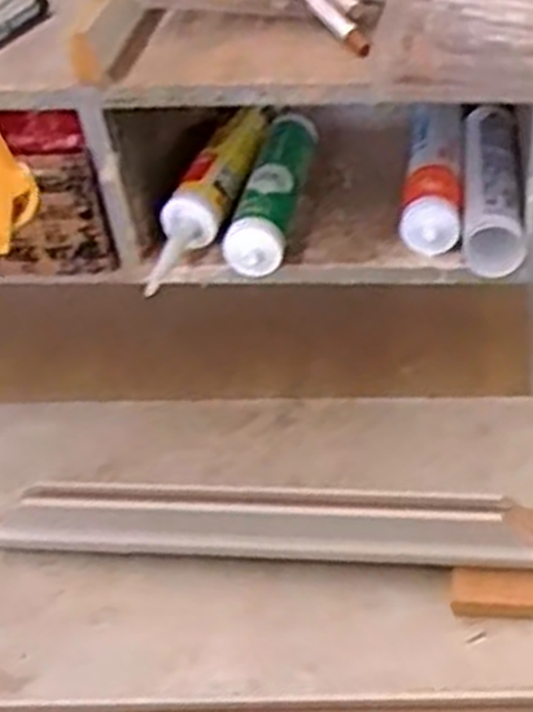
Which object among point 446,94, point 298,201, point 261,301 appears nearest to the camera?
point 446,94

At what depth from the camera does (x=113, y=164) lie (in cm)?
85.6

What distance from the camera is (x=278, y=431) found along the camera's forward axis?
3.049 ft

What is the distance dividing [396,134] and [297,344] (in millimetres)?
251

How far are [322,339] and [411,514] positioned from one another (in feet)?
1.334

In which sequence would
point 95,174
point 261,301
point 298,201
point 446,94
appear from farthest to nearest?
point 261,301
point 298,201
point 95,174
point 446,94

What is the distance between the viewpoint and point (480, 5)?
2.460ft

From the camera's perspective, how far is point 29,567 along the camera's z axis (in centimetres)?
82.6

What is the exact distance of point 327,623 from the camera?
2.428 ft

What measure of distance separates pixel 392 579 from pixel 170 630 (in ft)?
0.557

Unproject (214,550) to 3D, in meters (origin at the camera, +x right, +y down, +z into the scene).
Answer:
(-0.039, 0.151, 0.783)

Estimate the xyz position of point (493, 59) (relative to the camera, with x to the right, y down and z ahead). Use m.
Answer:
(0.160, -0.210, 0.705)

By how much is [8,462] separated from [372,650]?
388 millimetres

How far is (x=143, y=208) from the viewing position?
0.936 metres

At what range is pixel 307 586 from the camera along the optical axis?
29.91 inches

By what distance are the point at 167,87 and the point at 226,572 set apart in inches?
14.95

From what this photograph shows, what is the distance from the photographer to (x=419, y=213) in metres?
0.827

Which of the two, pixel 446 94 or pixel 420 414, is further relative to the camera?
pixel 420 414

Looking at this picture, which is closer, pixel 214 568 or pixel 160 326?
pixel 214 568

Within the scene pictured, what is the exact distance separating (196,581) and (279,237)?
290 mm

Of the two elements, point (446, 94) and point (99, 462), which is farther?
point (99, 462)

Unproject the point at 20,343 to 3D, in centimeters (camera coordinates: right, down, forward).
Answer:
(-27.0, -1.4, 114.4)

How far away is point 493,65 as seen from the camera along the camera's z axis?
27.77 inches
